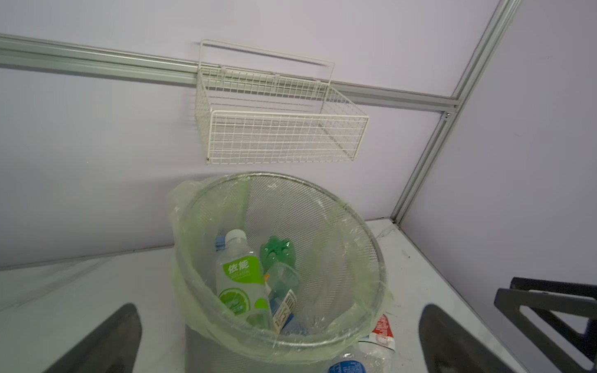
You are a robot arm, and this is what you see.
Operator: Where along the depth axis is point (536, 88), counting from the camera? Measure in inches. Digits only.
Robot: 25.2
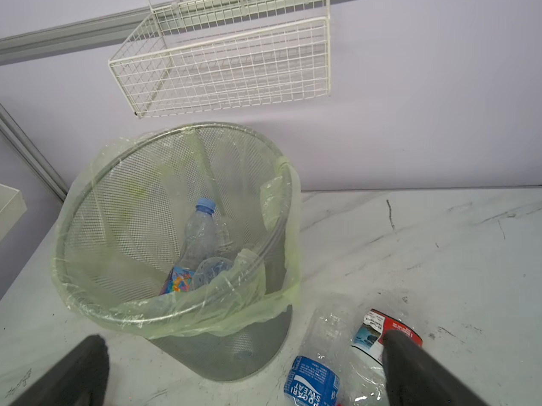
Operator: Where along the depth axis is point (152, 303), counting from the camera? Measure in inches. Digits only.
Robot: 9.2
